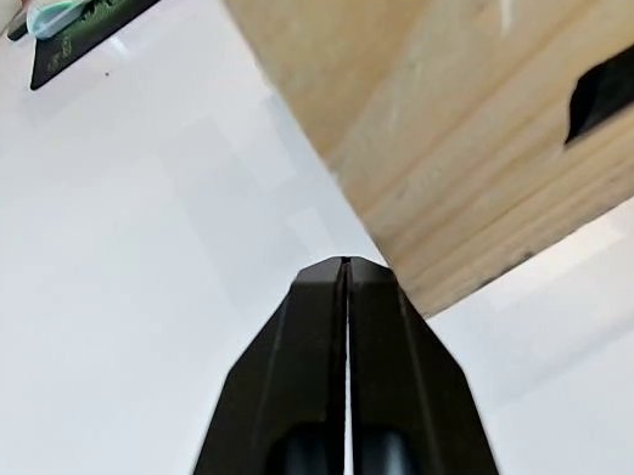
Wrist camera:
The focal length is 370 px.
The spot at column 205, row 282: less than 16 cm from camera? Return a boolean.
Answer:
false
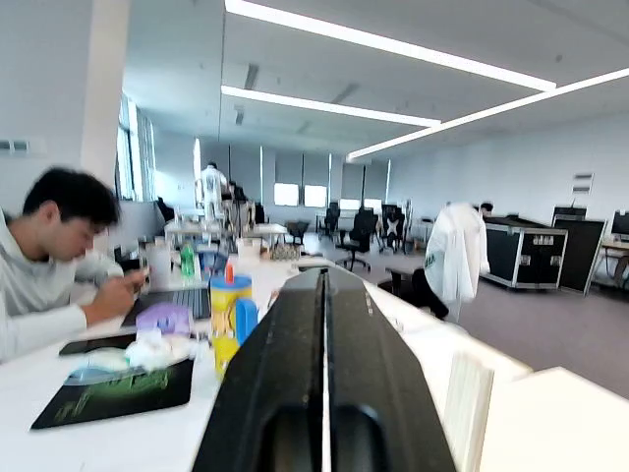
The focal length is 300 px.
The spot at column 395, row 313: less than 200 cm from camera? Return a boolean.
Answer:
true
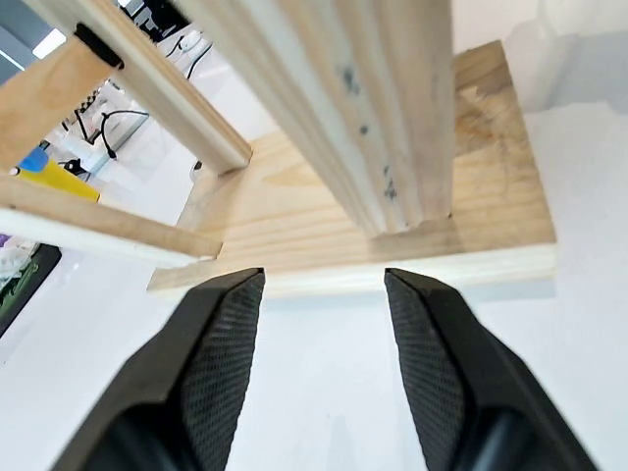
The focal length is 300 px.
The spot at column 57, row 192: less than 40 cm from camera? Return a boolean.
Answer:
true
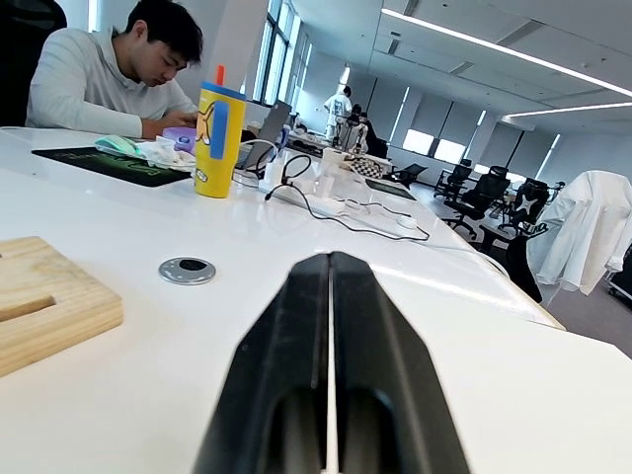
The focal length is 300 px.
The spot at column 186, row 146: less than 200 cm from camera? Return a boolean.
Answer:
true
